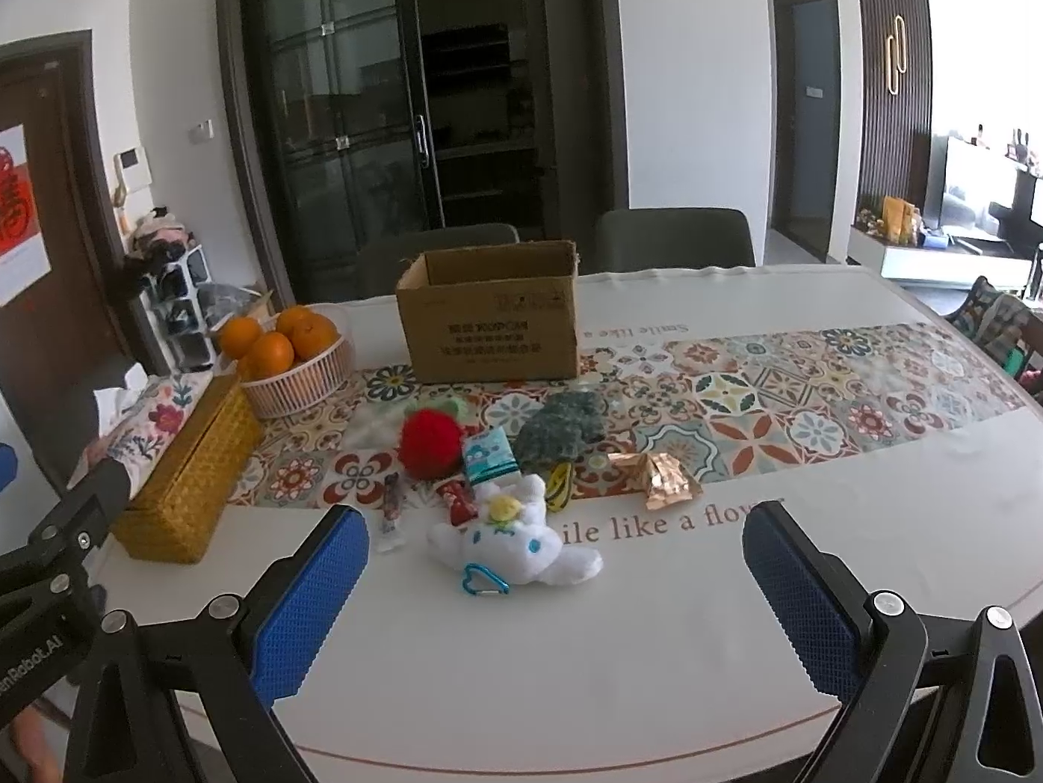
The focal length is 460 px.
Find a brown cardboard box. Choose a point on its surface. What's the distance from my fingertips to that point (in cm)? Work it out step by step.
Where the fingertips would meet: at (558, 501), depth ≈ 12.9 cm
Brown cardboard box: at (483, 313), depth ≈ 56.8 cm
Ahead = object depth - fingertip depth = 56.8 - 12.9 = 43.9 cm
Right of the fingertips ≈ -9.0 cm
Down from the fingertips ≈ -11.2 cm
Straight-line distance = √(ahead² + right² + down²) = √(43.9² + (-9.0)² + (-11.2)²) = 46.2 cm
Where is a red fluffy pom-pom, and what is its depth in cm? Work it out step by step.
Pixel: (429, 445)
Edges: (427, 480), (432, 409)
Apparent size = √((432 - 427)² + (480 - 409)²) = 71 px
Actual size ≈ 7.7 cm
Distance = focal length × actual size / apparent size = 460 × 7.7 / 71 = 49.9 cm
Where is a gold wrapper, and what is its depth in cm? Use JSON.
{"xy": [661, 475], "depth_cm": 43.1}
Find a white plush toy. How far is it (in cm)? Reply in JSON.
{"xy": [512, 539], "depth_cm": 35.4}
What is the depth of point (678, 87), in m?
1.392
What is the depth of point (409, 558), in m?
0.399
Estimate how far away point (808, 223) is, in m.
3.135
